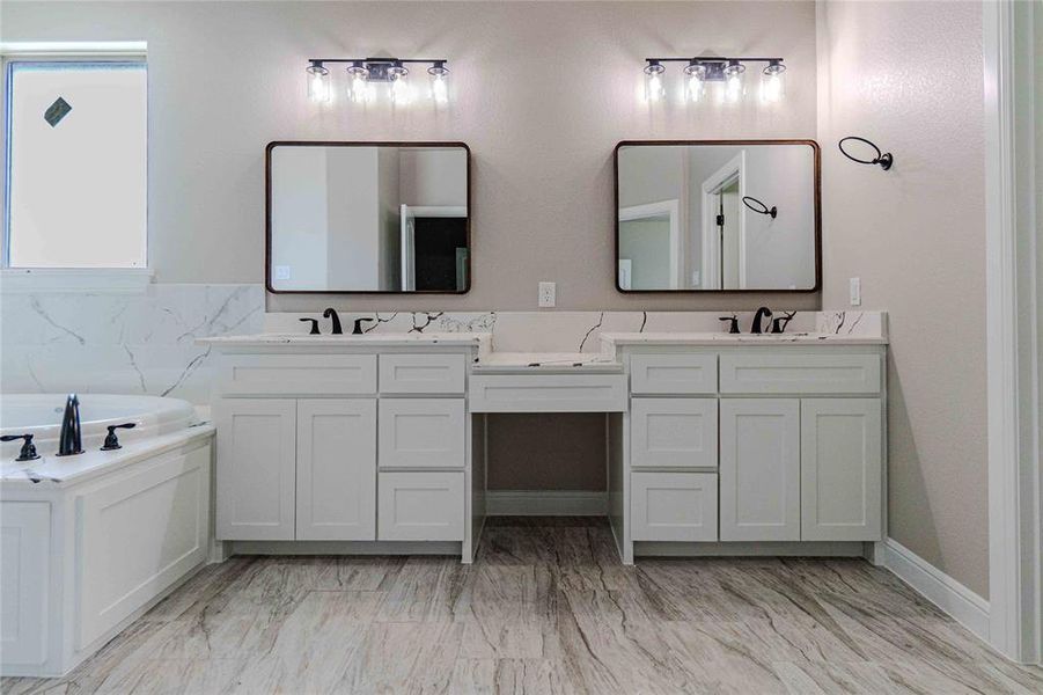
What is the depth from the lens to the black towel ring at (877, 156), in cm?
225.2
